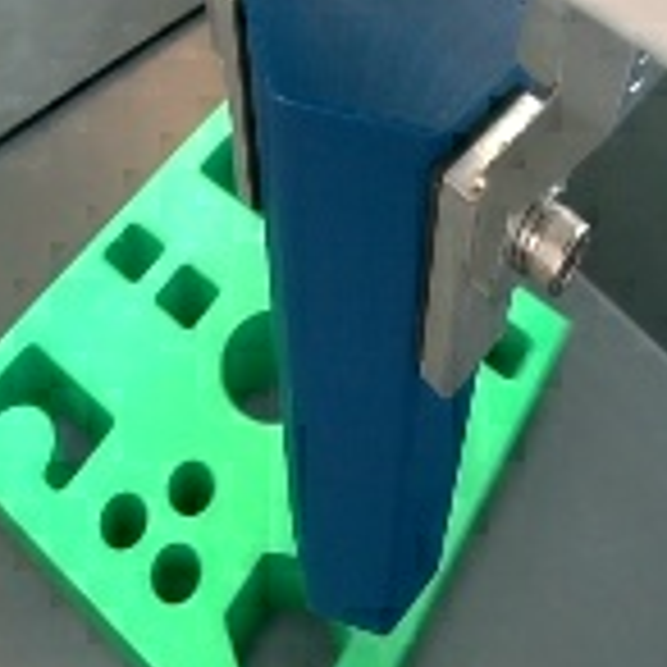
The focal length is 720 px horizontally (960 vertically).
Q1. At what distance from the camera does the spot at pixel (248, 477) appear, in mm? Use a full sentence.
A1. The distance from the camera to the spot at pixel (248, 477) is 326 millimetres.

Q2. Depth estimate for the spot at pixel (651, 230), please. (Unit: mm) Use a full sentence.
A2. Measured from the camera, the spot at pixel (651, 230) is 416 millimetres away.

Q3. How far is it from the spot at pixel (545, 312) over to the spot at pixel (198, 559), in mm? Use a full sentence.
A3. As the crow flies, the spot at pixel (545, 312) to the spot at pixel (198, 559) is 202 millimetres.

